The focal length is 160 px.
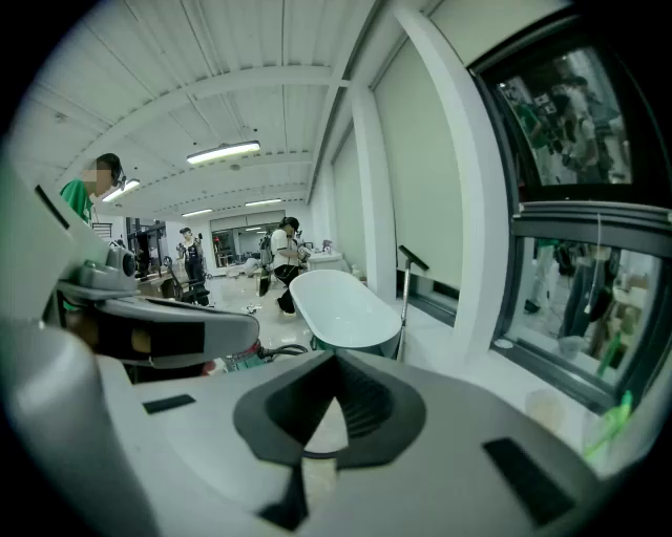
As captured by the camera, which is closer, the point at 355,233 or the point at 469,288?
the point at 469,288

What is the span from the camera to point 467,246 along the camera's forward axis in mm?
482

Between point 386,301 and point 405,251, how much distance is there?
0.530 meters

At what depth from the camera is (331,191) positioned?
9.234 ft

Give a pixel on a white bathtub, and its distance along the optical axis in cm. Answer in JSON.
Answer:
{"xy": [341, 309], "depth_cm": 161.0}

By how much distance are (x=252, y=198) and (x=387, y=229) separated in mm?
4525

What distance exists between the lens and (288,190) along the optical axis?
436.3cm

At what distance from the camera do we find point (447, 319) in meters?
0.923

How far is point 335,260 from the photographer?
7.397 feet

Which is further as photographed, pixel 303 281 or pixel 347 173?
pixel 347 173

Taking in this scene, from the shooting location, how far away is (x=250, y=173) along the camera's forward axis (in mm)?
3115

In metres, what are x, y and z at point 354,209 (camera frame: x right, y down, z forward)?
(0.216, -0.828, 2.034)

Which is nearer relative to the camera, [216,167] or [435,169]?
[435,169]

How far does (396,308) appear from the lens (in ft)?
4.147

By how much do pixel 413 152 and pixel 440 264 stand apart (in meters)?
0.785

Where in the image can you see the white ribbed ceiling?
(263,63)

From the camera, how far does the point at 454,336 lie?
56.6cm

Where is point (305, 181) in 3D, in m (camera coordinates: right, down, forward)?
(-0.976, -2.611, 4.229)

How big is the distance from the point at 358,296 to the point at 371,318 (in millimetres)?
299
